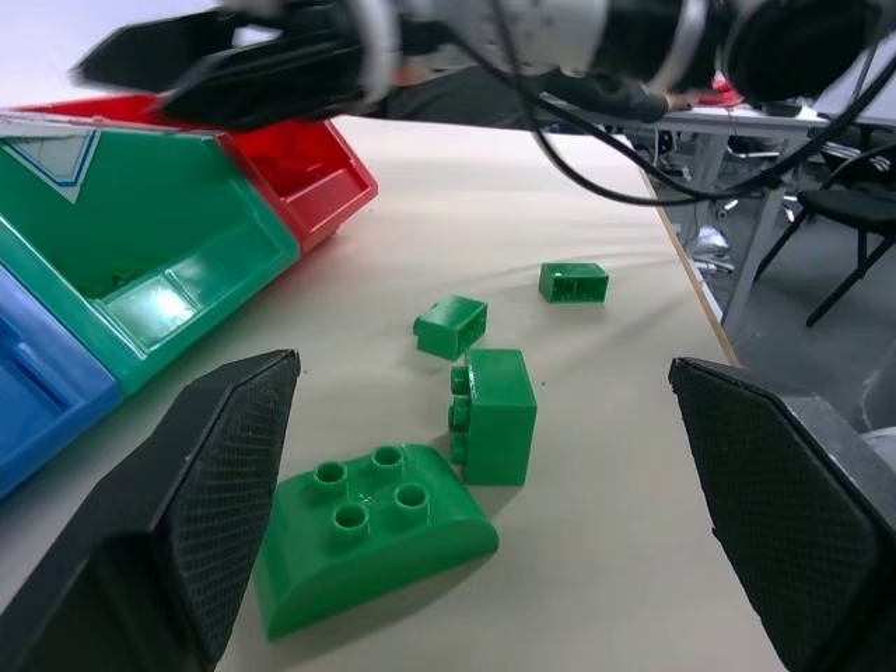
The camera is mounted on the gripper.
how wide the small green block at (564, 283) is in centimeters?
2.0 cm.

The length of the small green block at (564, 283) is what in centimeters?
3.6 cm.

